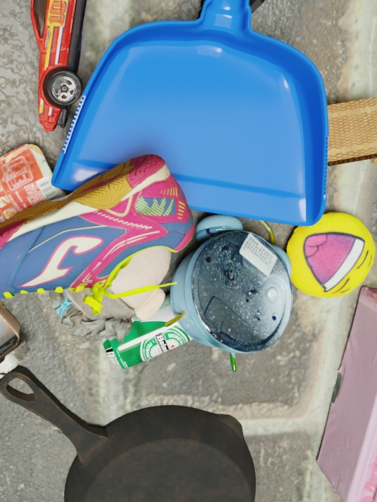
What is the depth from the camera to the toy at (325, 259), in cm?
67.0
